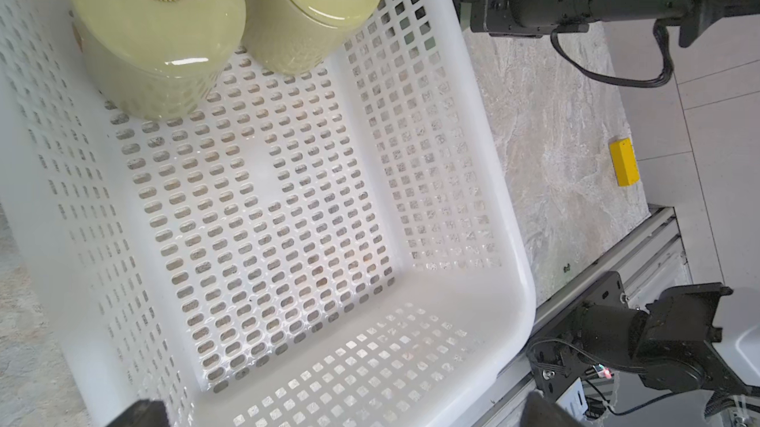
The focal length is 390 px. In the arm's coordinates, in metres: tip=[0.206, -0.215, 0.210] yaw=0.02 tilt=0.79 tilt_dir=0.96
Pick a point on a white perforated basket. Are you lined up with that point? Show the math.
White perforated basket: at (272, 253)
Where the gripper would land if lowered vertically: (203, 307)
Offset right in the image ≈ 0.049 m
Offset up in the image ≈ 0.034 m
Image right, in the arm's axes = (cos(yaw), sin(yaw)) = (cos(0.02), sin(0.02)) = (1.000, 0.020)
Image up, in the arm's axes = (-sin(yaw), cos(yaw)) = (-0.020, 1.000)
Move = offset right × image right + offset up × image up = 0.049 × (1.000, 0.020) + 0.034 × (-0.020, 1.000) = (0.048, 0.035) m
Target = tip + move = (0.206, -0.215) + (0.048, 0.035) = (0.254, -0.180) m
Distance to move = √(0.048² + 0.035²) = 0.059 m
Lined up (within 0.02 m)? 0.059 ≥ 0.02, so no
